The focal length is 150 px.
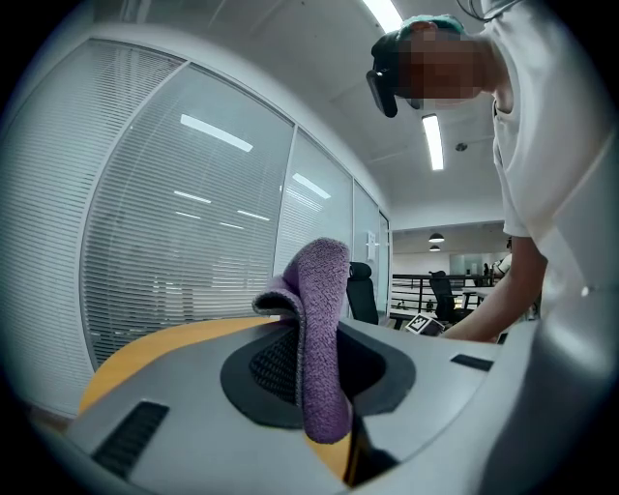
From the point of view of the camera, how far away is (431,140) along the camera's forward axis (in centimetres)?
141.7

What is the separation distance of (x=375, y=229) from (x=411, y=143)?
1.96 metres

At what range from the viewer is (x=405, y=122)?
1.83 metres

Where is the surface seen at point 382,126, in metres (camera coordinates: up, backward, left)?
(2.168, -2.042, -1.288)

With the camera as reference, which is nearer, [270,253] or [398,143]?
[270,253]

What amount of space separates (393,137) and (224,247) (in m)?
3.31

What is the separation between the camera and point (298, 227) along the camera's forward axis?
1171mm

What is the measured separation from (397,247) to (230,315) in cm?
545.7

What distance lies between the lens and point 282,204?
105.1cm

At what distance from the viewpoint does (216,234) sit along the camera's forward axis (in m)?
0.72

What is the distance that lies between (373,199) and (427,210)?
1.70 meters

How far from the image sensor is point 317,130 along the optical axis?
4.700 feet

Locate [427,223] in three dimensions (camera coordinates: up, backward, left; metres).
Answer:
(0.527, -2.924, -2.785)

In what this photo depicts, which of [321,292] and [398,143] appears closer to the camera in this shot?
[321,292]

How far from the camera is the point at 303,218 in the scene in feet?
3.97

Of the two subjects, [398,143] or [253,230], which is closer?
[253,230]

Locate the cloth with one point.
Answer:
(323, 319)

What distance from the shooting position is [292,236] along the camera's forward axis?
3.673 ft
